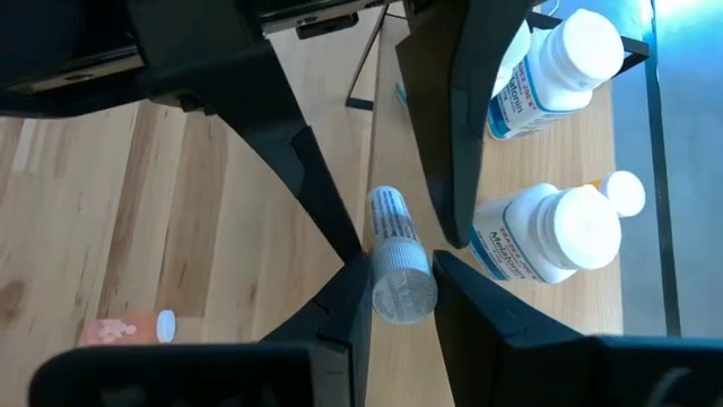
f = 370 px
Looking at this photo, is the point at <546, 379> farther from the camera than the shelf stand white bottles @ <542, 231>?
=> nope
